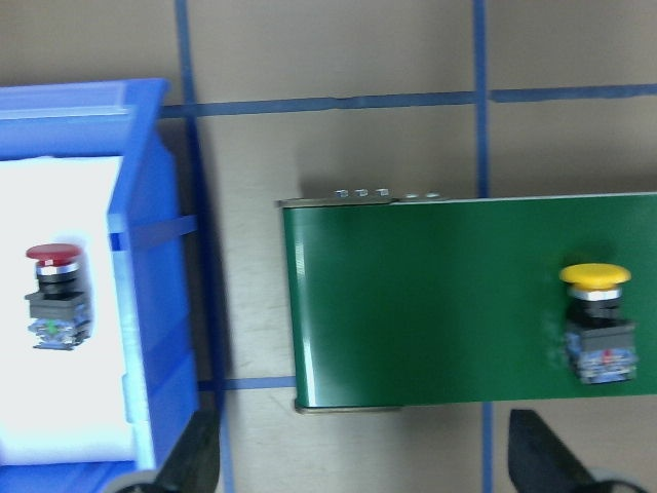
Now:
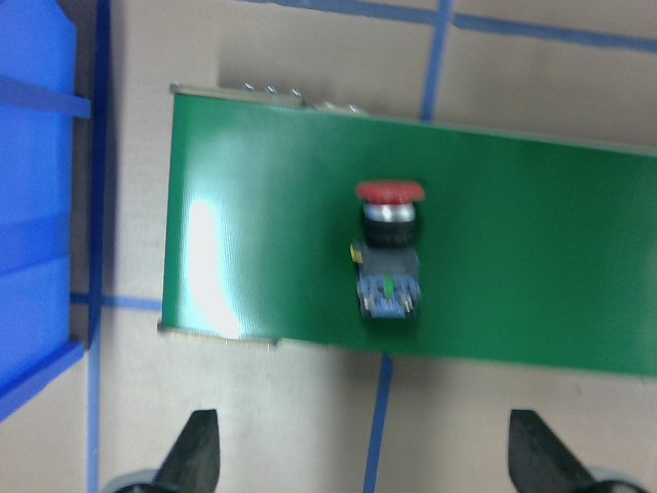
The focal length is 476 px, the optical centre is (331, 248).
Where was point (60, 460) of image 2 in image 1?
out of view
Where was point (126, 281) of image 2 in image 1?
[244, 365]
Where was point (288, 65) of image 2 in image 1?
[359, 157]
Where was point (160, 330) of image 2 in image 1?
[296, 410]
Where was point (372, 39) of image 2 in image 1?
[427, 123]
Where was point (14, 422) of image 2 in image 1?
out of view
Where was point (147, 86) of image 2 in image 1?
[240, 197]
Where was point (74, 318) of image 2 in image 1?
[203, 404]
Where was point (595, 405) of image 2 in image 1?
out of view
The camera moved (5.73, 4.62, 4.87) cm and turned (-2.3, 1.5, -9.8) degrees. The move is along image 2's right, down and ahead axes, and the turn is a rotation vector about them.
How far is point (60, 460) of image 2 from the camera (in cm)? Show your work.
Match in image 1: out of view, so can't triangulate
Depth ≈ 40.8 cm
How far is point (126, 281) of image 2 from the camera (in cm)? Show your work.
Match in image 1: (244, 365)
Lens distortion: small
Corrected for the turn = (244, 365) rotated by (2.3, -1.5, 9.8) degrees = (215, 328)
Disparity in x = 215 − 126 = 89 px
Pixels from centre = 215 − 331 = -116 px
Depth = (focal length × move right − pixels from centre × move ahead) ÷ disparity = (476 × 5.73 − (-116) × 4.87) ÷ 89 = (2727.48 − (-564.92)) ÷ 89 = 3292.4 ÷ 89 = 37.0 cm
